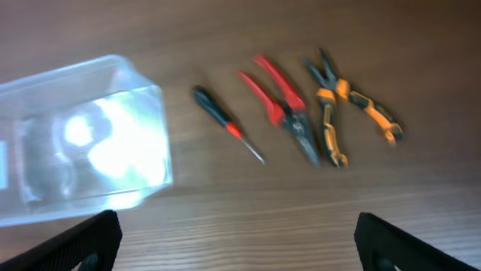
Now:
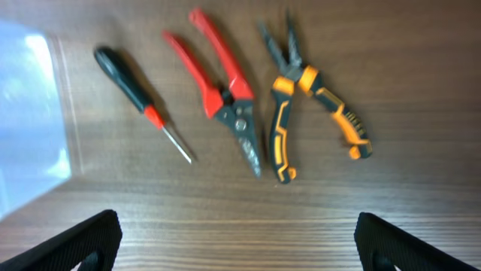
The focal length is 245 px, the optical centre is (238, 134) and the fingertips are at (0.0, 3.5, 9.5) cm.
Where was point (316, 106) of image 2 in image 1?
[352, 107]
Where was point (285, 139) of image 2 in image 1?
[332, 133]
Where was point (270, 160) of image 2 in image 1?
[324, 150]
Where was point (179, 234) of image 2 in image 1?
[255, 224]
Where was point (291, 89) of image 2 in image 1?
[331, 96]
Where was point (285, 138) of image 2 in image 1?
[333, 133]
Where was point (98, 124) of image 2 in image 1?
[192, 141]
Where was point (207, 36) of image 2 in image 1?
[267, 68]
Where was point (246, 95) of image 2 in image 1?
[298, 104]
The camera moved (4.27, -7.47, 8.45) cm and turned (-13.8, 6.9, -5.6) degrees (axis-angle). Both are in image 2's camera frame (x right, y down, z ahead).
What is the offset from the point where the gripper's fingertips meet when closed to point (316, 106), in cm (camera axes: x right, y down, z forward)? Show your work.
Match in image 1: (352, 107)
Lens distortion: small
With the camera's turn undone = (352, 107) rotated by (13.8, -6.9, 5.6) degrees = (327, 58)
Parallax in y = 58 - 106 = -48 px
Pixels from centre = 58 - 134 = -76 px
Depth = (focal length · move down - pixels from centre · move ahead) / parallax = (245 · (-7.47) - (-76) · 8.45) / (-48) = (-1830.15 - (-642.2)) / (-48) = -1187.95 / (-48) = 24.7 cm
Right of the camera = (x - centre x) · depth / focal length = (316 - 238) · 24.7 / 245 = 7.9 cm
Down from the camera = (y - centre y) · depth / focal length = (106 - 134) · 24.7 / 245 = -2.8 cm
Offset = (right, down, depth) - fingertips = (7.9, -2.8, 24.7) - (0.0, 3.5, 9.5) = (7.9, -6.3, 15.2) cm
Between the fingers? no
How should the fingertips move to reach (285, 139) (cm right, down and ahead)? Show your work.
Match in image 1: (332, 133)
Lens distortion: small
With the camera's turn undone = (332, 133) rotated by (13.8, -6.9, 5.6) degrees = (304, 82)
Parallax in y = 82 - 139 = -57 px
Pixels from centre = 82 - 134 = -52 px
Depth = (focal length · move down - pixels from centre · move ahead) / parallax = (245 · (-7.47) - (-52) · 8.45) / (-57) = (-1830.15 - (-439.4)) / (-57) = -1390.75 / (-57) = 24.4 cm
Right of the camera = (x - centre x) · depth / focal length = (285 - 238) · 24.4 / 245 = 4.7 cm
Down from the camera = (y - centre y) · depth / focal length = (139 - 134) · 24.4 / 245 = 0.5 cm
Offset = (right, down, depth) - fingertips = (4.7, 0.5, 24.4) - (0.0, 3.5, 9.5) = (4.7, -3.0, 14.9) cm
Between the fingers? no
